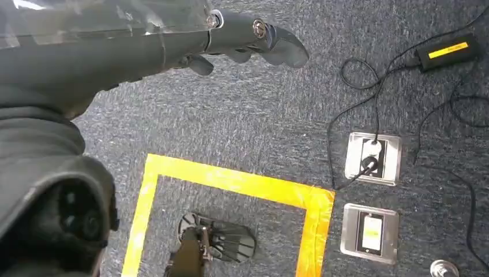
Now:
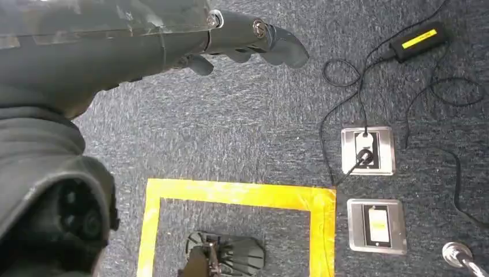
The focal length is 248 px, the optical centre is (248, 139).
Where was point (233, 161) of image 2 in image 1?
[236, 148]
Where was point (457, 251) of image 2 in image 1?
[445, 270]
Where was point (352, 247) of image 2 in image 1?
[342, 250]
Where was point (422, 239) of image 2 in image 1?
[413, 252]
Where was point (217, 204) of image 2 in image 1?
[214, 189]
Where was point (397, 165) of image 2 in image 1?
[401, 177]
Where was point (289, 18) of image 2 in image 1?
[313, 8]
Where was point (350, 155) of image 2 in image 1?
[355, 160]
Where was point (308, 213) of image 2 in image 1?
[304, 211]
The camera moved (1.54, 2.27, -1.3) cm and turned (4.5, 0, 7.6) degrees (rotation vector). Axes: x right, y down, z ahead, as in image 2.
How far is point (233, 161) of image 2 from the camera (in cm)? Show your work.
Match in image 1: (236, 148)
Lens distortion: small
With the camera's turn undone = (236, 148) rotated by (-4.5, 0, -7.6) degrees = (239, 169)
Disparity in y = 169 − 161 = 8 px, too small to triangulate
Depth ≈ 71.1 cm
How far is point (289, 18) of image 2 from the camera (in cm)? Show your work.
Match in image 1: (313, 8)
Lens distortion: small
With the camera's turn undone = (313, 8) rotated by (-4.5, 0, -7.6) degrees = (295, 25)
Disparity in y = 25 − 18 = 7 px, too small to triangulate
Depth ≈ 73.6 cm
